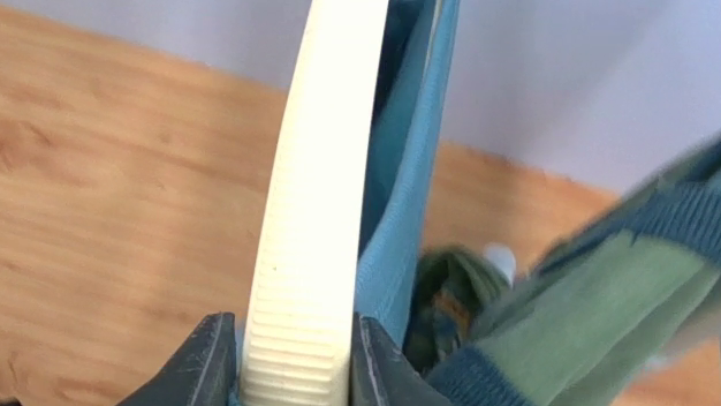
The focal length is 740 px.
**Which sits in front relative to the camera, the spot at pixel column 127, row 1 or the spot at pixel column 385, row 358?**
The spot at pixel column 385, row 358

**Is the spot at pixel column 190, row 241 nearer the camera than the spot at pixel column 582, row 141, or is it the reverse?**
The spot at pixel column 190, row 241

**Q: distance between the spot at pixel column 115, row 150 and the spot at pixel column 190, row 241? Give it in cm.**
11 cm

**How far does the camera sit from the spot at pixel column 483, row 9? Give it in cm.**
63 cm

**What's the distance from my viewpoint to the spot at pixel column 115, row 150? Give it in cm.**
66 cm

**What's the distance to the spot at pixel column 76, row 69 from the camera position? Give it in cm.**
69 cm

